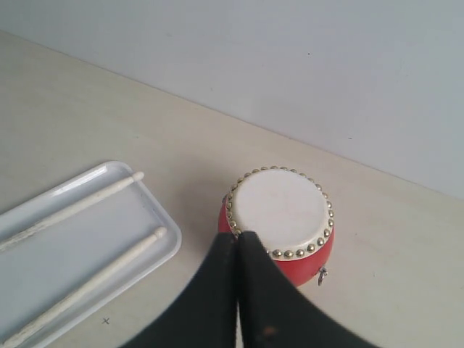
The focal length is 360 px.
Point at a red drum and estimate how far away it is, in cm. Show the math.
Position in the image: (274, 202)
Edge pixels: (235, 184), (330, 250)
Size in pixels = sqrt((330 - 235)**2 + (250 - 184)**2) = 116 px
True size ~ 13.2 cm
Distance from the camera = focal length * true size / size in pixels = 360 * 13.2 / 116 = 41.0 cm
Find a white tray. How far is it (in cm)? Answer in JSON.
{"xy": [44, 267], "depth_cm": 45.8}
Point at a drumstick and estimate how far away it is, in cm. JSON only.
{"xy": [36, 325], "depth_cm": 41.1}
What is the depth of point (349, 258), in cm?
48.4
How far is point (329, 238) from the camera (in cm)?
39.9
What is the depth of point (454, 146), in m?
0.496
